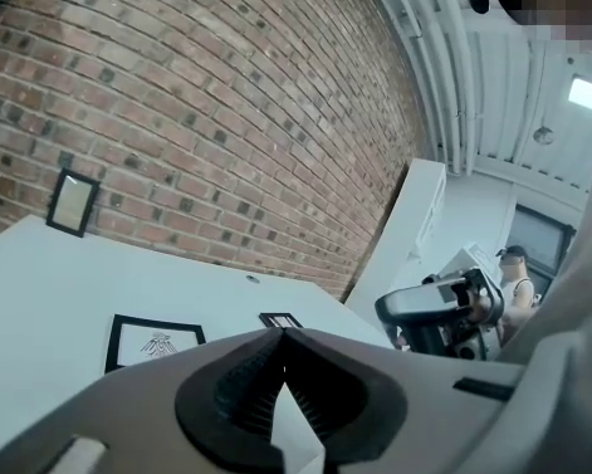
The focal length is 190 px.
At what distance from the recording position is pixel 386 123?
1.033 meters

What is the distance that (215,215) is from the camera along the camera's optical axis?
57.1 cm

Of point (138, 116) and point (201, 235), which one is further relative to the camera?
point (201, 235)

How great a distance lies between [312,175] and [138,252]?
688 mm

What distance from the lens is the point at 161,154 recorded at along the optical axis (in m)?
0.403

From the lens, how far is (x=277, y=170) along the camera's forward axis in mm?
662

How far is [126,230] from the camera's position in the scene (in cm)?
40.3

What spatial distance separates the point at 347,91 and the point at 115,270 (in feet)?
3.484

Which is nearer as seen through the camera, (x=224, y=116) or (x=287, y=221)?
(x=224, y=116)

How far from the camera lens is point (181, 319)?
296 millimetres

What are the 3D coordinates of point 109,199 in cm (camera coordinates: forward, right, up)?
(35.0, -47.0, 9.8)

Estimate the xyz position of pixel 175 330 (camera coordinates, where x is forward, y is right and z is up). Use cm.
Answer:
(25.4, -19.3, -15.3)

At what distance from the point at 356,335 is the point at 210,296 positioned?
0.505 metres

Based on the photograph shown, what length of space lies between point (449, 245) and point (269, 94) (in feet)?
8.192

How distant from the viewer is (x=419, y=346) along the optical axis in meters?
0.149

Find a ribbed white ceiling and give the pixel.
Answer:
[441,54]

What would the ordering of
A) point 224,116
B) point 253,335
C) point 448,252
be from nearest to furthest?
1. point 253,335
2. point 224,116
3. point 448,252

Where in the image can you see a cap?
(517, 253)

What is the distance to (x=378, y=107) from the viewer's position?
930mm
